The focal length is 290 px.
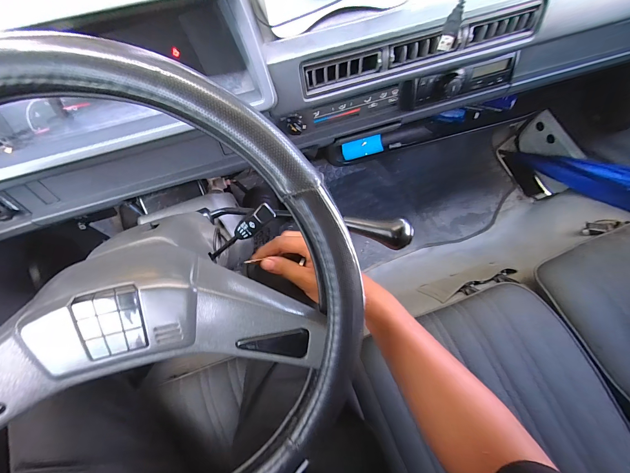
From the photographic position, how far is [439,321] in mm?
504

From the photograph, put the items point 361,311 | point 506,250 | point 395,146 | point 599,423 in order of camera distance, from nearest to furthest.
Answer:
point 361,311 → point 599,423 → point 395,146 → point 506,250

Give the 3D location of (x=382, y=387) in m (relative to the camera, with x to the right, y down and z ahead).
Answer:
(0.108, 0.241, 0.461)

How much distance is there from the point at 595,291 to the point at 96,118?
2.864ft

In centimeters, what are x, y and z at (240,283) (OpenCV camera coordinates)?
(-6.9, 4.3, 26.4)

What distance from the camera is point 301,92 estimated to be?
34.7 cm

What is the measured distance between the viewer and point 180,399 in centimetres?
48.4

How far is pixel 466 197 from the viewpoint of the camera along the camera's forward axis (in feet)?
3.381

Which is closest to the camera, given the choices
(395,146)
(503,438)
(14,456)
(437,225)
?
(503,438)

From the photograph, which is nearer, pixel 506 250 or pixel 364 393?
pixel 364 393

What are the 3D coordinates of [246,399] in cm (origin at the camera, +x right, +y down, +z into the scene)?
(-9.6, 22.8, 40.2)

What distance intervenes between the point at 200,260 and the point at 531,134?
4.172 ft

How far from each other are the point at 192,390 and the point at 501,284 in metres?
0.587

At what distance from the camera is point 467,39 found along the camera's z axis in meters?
0.368

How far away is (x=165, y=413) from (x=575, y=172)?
1.271m

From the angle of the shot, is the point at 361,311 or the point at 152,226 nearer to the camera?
the point at 361,311

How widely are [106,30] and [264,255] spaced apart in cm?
30.3

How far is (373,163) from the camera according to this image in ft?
3.322

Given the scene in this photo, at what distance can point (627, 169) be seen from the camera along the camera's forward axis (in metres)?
0.809

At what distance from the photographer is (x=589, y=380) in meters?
0.455

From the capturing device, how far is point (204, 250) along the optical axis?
333mm

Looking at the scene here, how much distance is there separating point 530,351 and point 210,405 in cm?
53.1

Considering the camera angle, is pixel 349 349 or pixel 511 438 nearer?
pixel 349 349
